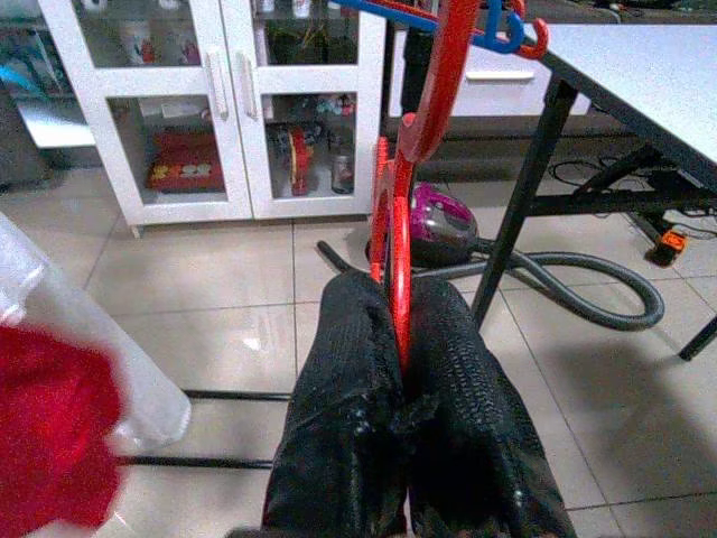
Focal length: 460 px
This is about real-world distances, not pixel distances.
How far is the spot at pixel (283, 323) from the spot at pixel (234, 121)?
50.9 centimetres
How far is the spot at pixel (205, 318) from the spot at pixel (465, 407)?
111.3 centimetres
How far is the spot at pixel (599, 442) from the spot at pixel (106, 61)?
133.5 centimetres
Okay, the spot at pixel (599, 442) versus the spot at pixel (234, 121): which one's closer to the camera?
The spot at pixel (599, 442)
